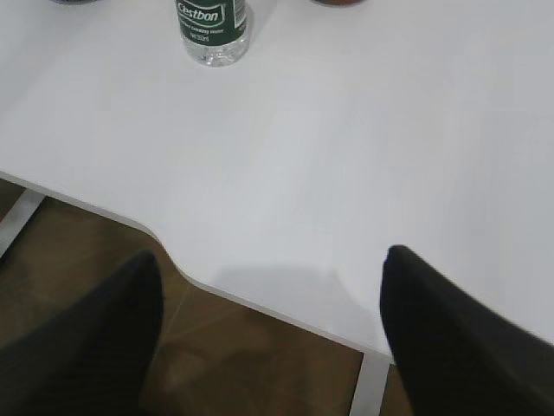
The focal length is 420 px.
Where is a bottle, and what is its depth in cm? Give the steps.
Pixel: (212, 26)
Edge pixels: (180, 33), (249, 33)
Span in the image = 249 - 180 = 69 px
Physical span ~ 5.7 cm
Distance = focal length * physical span / span in the image = 420 * 5.7 / 69 = 34.7 cm
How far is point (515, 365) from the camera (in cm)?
6.6
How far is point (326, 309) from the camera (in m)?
0.265
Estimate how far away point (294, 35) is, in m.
0.371
